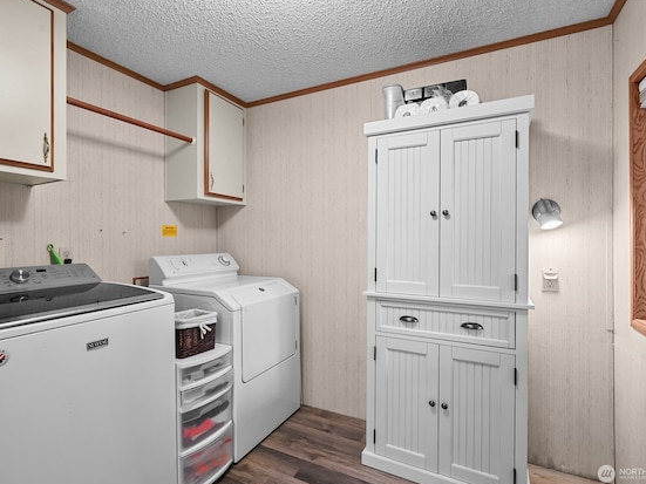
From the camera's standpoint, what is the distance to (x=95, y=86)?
224 centimetres

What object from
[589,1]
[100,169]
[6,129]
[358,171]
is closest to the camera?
[6,129]

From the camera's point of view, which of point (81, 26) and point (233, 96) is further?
point (233, 96)

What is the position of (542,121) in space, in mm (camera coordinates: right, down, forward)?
(1255, -694, 2176)

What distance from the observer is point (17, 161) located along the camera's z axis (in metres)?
1.59

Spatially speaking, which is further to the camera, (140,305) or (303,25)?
(303,25)

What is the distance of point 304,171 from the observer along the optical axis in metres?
2.89

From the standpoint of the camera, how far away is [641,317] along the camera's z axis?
1.76 meters

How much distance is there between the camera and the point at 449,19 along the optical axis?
2009 mm

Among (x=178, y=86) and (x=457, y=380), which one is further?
(x=178, y=86)

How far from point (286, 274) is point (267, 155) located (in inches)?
39.2

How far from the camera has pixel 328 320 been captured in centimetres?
281

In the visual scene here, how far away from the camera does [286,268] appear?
9.72 ft

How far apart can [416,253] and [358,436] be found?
1.35 metres

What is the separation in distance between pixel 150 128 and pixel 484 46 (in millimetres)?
2115

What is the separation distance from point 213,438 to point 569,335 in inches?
81.1

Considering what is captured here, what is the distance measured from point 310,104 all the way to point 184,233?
4.60 ft

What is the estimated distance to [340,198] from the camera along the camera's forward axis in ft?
9.04

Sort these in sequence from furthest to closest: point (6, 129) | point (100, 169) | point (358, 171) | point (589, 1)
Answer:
point (358, 171)
point (100, 169)
point (589, 1)
point (6, 129)

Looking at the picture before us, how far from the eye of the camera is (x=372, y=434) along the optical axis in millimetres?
2158

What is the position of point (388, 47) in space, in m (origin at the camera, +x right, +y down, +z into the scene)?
(0.40, -1.19, 2.28)

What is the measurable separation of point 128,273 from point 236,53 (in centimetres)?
159

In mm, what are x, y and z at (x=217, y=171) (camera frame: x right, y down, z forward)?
(-799, -530, 2759)
